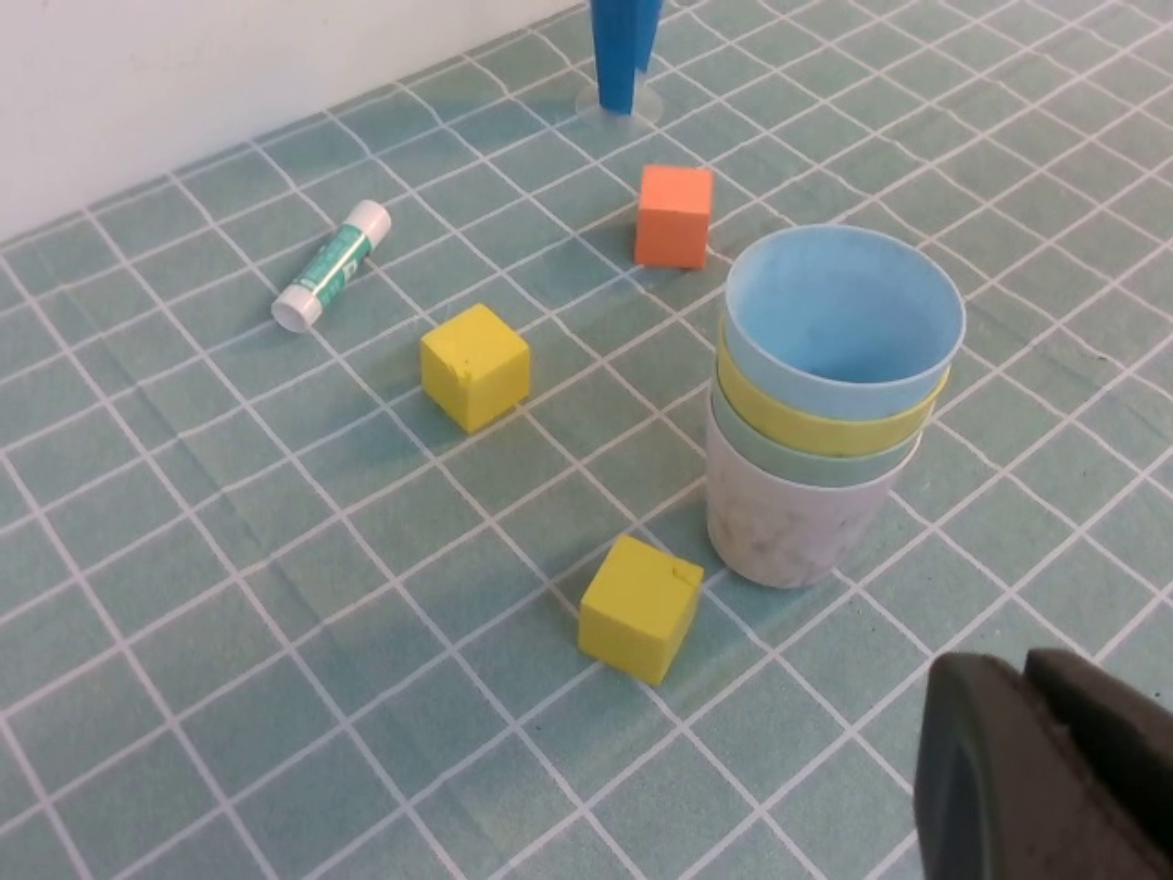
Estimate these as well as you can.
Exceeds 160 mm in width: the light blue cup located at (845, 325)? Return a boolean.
false
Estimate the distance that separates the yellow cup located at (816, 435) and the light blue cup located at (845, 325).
That's roughly 56 mm.
